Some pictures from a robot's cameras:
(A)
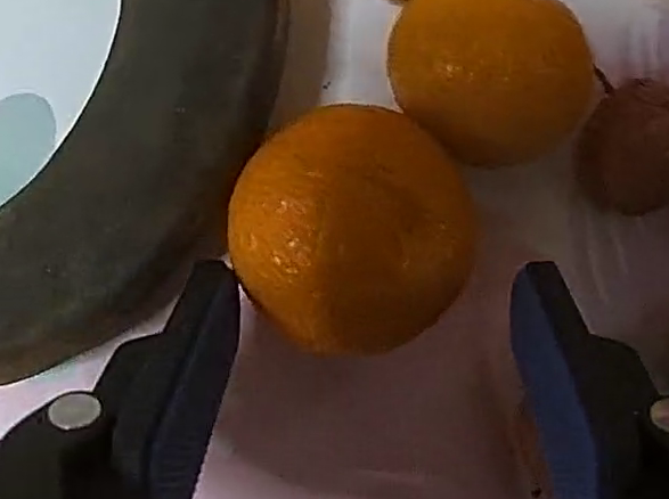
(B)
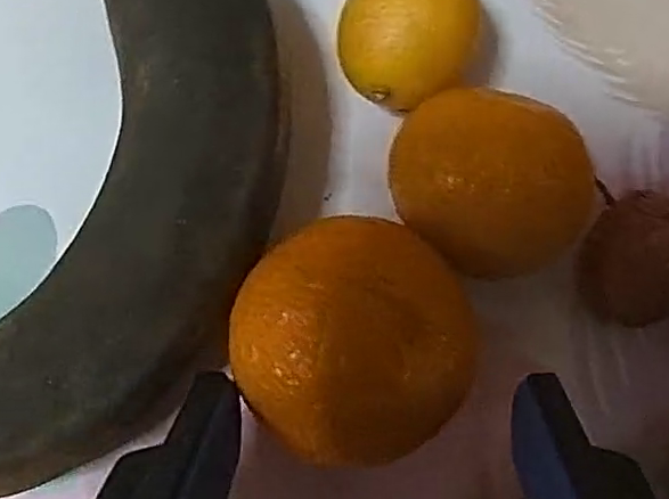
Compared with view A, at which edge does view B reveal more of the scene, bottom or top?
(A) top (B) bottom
(A) top
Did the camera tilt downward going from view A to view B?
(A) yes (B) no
(B) no
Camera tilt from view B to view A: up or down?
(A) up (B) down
(B) down
